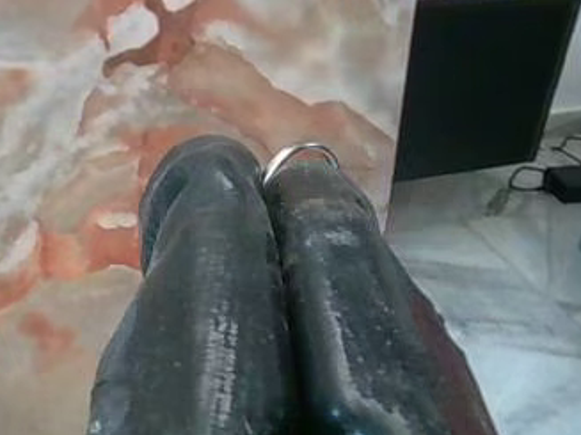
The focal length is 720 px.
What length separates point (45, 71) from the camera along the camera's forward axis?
35.5 centimetres

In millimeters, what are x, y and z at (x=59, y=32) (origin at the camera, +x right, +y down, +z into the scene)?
(-118, -94, 349)

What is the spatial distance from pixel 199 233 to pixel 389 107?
0.402m

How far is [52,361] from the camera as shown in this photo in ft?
1.465

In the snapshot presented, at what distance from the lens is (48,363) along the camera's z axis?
44.6 centimetres

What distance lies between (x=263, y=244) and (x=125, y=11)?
1.044ft

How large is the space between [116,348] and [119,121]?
0.339 m

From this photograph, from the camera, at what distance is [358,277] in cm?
6.7

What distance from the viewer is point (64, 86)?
363 millimetres

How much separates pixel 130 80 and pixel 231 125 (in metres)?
0.067

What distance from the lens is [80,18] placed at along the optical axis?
350 mm

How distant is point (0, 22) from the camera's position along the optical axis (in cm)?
33.4

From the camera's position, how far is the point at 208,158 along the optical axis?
8.7cm

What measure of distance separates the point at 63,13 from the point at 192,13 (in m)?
0.068

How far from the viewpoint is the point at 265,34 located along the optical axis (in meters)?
0.397

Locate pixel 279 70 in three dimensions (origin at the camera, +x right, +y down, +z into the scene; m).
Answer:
(-0.008, -0.086, 0.412)

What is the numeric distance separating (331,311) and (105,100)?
338 millimetres

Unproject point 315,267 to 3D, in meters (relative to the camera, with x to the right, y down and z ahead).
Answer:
(0.002, 0.004, 0.067)
